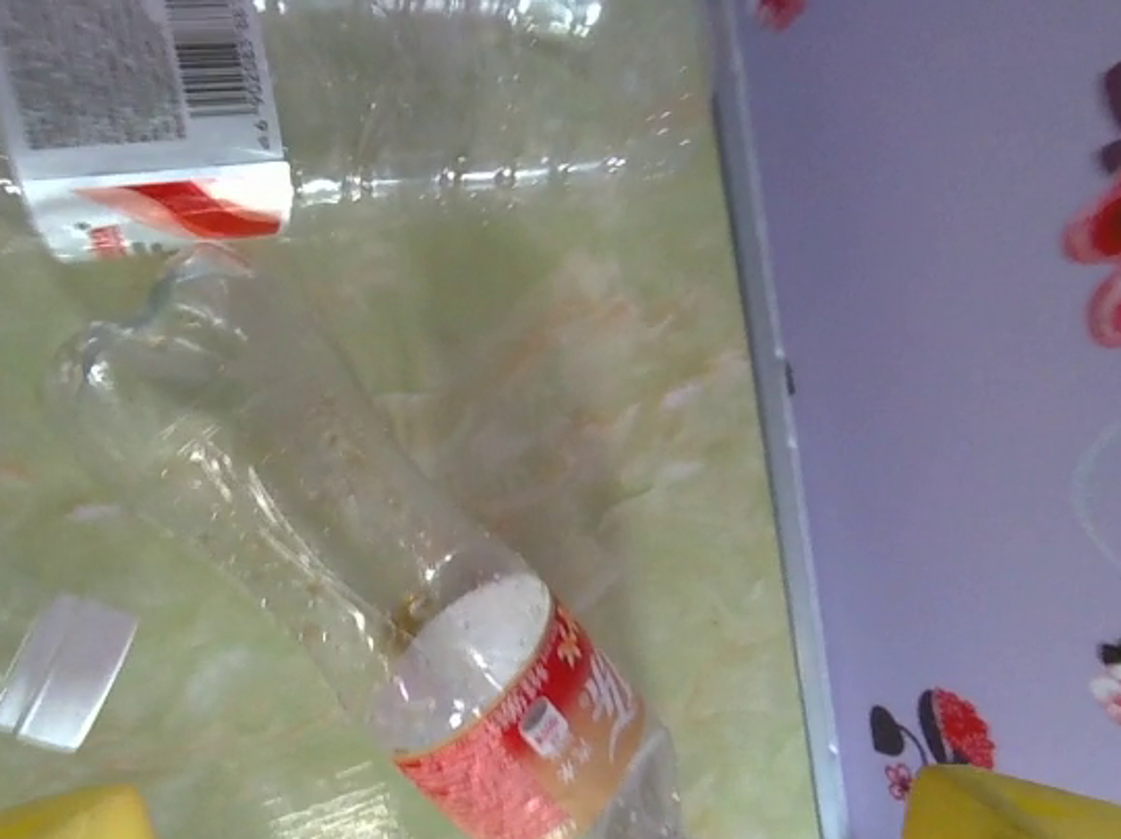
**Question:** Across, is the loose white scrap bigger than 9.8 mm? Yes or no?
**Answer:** yes

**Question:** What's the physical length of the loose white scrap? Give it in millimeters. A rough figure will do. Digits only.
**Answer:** 32

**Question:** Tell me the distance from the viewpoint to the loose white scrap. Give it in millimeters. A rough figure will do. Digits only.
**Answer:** 171

